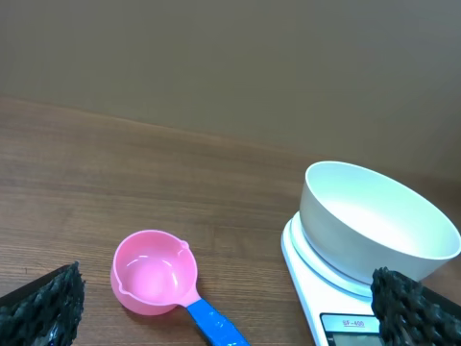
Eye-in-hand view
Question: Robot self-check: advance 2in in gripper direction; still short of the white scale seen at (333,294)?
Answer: Yes

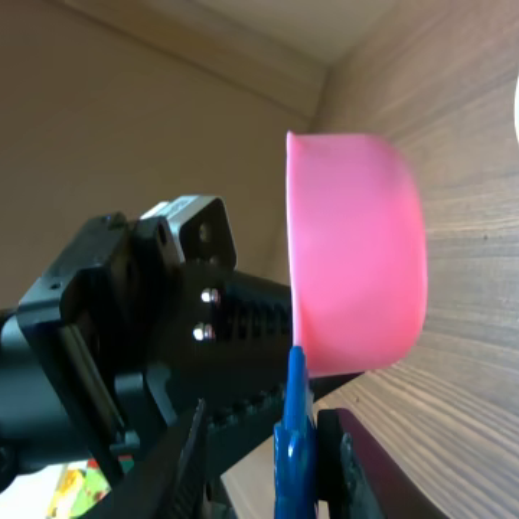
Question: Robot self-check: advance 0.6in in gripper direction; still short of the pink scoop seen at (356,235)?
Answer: Yes

